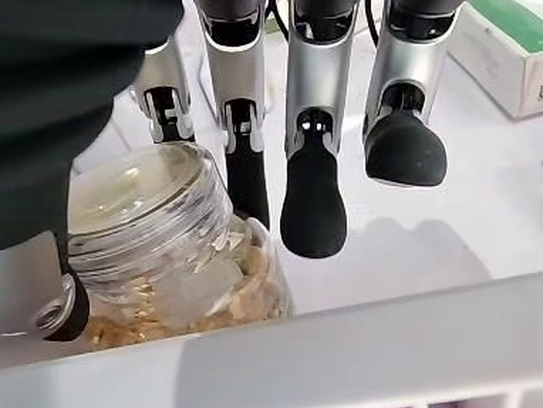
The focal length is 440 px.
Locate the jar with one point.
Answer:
[168, 250]

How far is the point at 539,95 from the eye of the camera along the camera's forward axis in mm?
234

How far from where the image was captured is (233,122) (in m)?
0.143

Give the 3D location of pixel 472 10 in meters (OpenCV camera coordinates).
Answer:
(0.122, -0.116, 0.278)

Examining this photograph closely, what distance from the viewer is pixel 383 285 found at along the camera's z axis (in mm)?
192

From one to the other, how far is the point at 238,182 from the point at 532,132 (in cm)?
17.3

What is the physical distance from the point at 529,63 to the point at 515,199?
7.3 centimetres

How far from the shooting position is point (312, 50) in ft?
0.399

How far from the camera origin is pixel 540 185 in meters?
0.205

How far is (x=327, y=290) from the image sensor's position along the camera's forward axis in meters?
0.199

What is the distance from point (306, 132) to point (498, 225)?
11.7cm

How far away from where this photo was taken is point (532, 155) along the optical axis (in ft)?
0.722

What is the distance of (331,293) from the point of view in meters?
0.197

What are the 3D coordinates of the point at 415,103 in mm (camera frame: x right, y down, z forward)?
(38, -26, 118)
